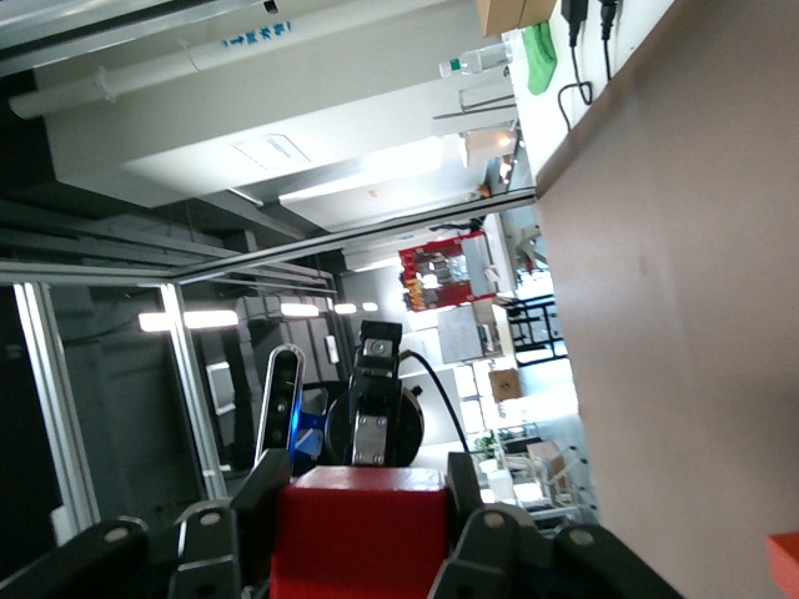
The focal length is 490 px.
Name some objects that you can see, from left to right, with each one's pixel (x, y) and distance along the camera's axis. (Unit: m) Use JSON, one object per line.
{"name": "clear plastic bottle", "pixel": [471, 61], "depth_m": 1.362}
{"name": "green cloth", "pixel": [537, 41], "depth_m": 0.995}

